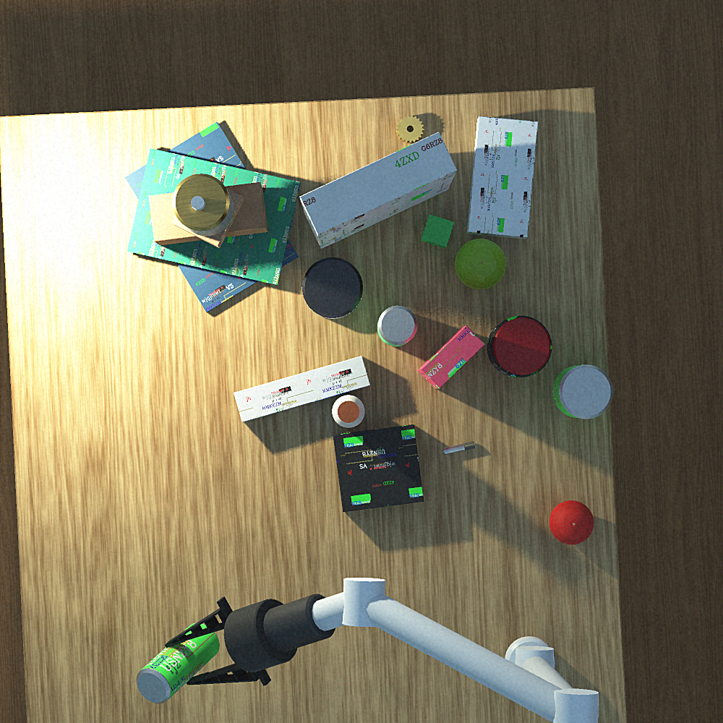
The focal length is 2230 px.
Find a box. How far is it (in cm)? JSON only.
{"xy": [378, 468], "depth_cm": 309.7}
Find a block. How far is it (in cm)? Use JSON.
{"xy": [437, 231], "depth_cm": 309.8}
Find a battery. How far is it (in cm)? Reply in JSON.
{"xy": [459, 447], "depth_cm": 312.1}
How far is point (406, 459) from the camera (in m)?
3.10
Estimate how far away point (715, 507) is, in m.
4.06
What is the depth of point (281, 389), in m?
3.10
